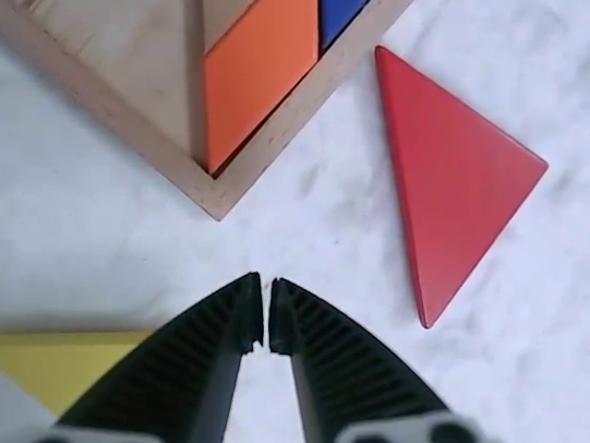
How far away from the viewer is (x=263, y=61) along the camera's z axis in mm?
150

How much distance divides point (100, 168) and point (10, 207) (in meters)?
0.033

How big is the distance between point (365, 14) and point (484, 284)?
10.3 centimetres

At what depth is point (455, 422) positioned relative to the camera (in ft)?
0.256

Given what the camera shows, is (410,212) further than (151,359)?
Yes

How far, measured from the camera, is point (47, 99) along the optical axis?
0.159 metres

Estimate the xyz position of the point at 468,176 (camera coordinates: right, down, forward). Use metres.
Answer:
(0.058, -0.015, 0.164)

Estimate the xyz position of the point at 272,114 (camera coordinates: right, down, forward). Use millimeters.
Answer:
(-7, -34, 155)

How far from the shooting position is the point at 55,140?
0.161 metres

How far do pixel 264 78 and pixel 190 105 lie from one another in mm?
27

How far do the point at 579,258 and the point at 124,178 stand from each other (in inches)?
6.48

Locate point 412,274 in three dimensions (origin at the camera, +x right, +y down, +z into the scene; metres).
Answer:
(0.042, 0.019, 0.175)

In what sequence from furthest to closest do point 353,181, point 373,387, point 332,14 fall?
point 353,181 → point 332,14 → point 373,387

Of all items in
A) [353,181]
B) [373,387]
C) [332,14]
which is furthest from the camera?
[353,181]

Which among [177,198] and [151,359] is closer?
[151,359]

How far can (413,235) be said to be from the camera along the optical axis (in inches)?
6.59

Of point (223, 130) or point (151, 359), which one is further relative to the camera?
point (223, 130)

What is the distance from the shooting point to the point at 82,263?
17.0 centimetres

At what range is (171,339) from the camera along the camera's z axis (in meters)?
0.105

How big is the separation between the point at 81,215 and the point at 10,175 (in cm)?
2.6

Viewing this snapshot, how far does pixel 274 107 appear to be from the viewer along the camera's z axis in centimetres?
15.5

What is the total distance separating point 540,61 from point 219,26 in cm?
10.7

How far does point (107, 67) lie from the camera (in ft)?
0.510
